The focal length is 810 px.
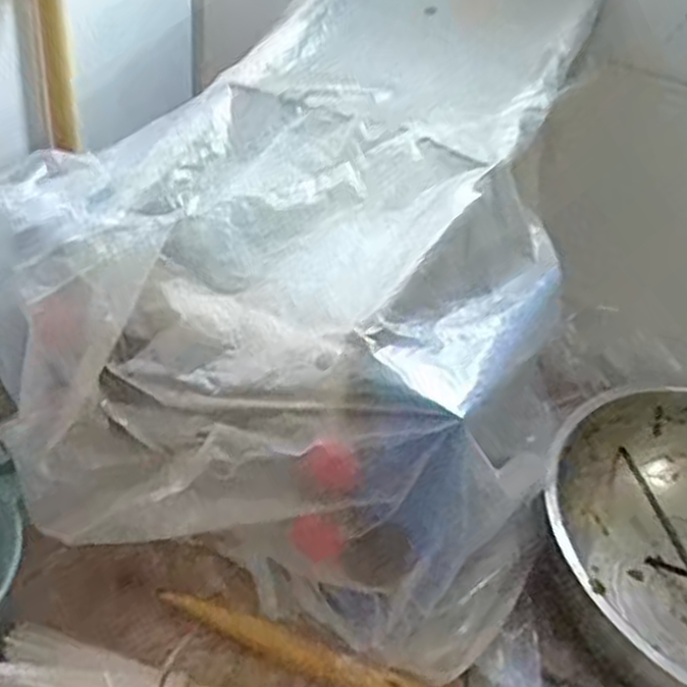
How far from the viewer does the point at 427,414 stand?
442 mm

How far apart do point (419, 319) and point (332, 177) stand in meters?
0.135

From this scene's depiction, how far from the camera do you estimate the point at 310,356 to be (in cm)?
47.3

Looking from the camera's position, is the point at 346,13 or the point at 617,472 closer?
the point at 346,13

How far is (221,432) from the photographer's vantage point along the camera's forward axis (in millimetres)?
491

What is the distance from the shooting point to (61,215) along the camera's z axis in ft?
1.710

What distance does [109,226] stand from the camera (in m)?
0.520

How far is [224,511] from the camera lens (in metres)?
0.499

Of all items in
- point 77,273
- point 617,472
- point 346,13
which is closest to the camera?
point 77,273

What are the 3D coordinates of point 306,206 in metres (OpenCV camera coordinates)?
(-0.025, -0.093, 0.546)

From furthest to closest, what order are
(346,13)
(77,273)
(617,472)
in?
(617,472), (346,13), (77,273)

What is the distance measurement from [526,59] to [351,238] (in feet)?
0.714

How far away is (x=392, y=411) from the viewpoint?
454mm

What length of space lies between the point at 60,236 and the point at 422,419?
0.863ft

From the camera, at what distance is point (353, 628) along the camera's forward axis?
1.885 feet

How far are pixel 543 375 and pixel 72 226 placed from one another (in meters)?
0.442

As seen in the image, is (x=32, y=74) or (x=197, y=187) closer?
(x=197, y=187)

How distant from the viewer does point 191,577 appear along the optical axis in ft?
2.070

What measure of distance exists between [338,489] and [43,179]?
0.974ft

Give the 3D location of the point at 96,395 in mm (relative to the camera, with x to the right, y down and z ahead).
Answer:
(-160, 34, 520)

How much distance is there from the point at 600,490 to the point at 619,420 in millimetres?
65

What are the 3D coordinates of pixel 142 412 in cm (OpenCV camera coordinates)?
(-13.3, 4.5, 53.1)

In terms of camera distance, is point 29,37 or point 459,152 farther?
point 29,37
